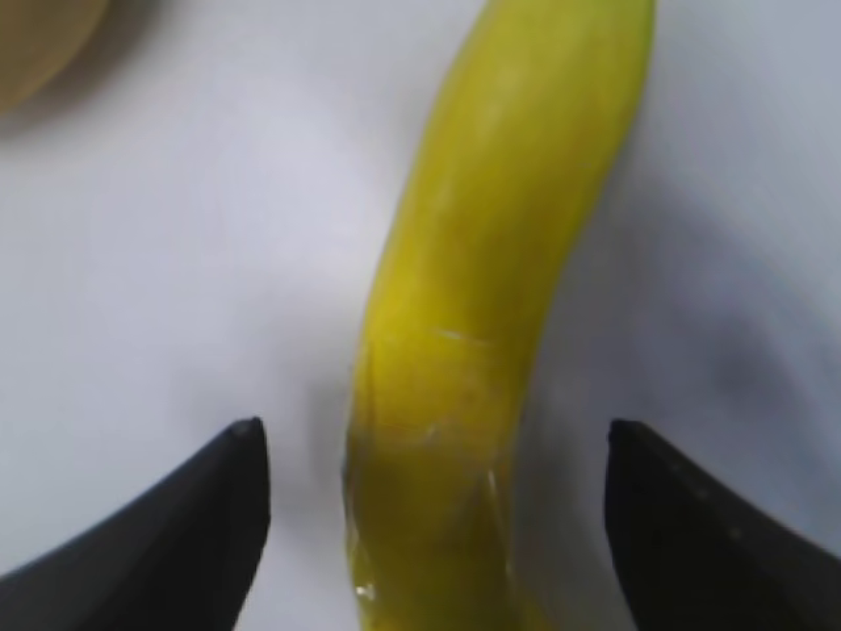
> What is the up/down distance the TCP must travel in the tool frame to align with the banana at (532,115)?
[1] down by 6.3 centimetres
[2] up by 6.3 centimetres
[2]
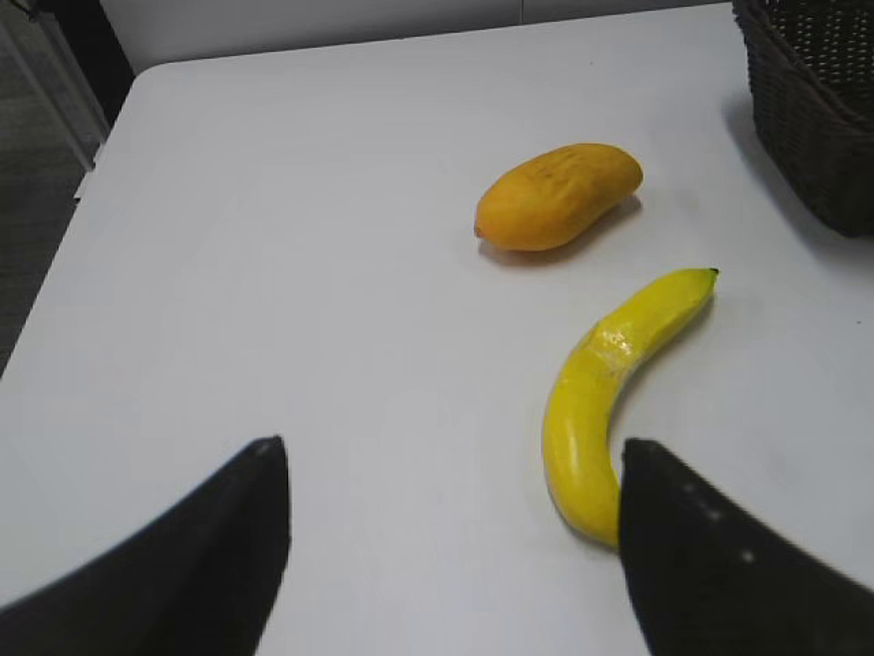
> What is the up/down distance the TCP must travel in the tool frame to align with the basket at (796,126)?
[1] down by 3.2 centimetres
[2] up by 3.2 centimetres
[2]
